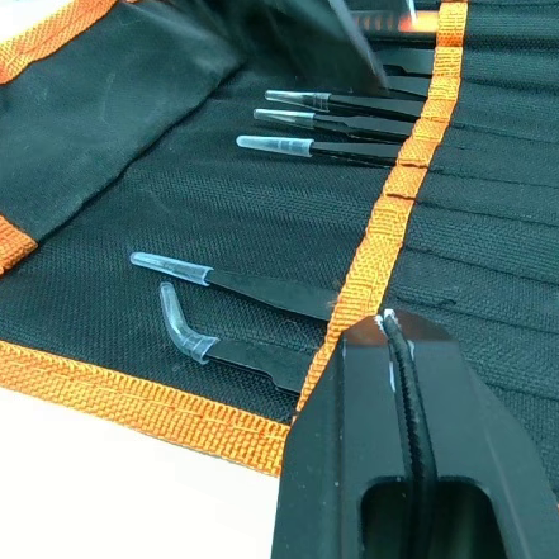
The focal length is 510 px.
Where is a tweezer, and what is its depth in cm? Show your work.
Position in the image: (360, 127)
Endpoints: (254, 111), (409, 134)
Size in pixels = √((409 − 254)² + (134 − 111)²) = 157 px
True size ≈ 5.1 cm
Distance = focal length × true size / size in pixels = 510 × 5.1 / 157 = 16.6 cm
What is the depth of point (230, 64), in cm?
18.0
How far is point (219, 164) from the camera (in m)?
0.151
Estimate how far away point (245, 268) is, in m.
0.123
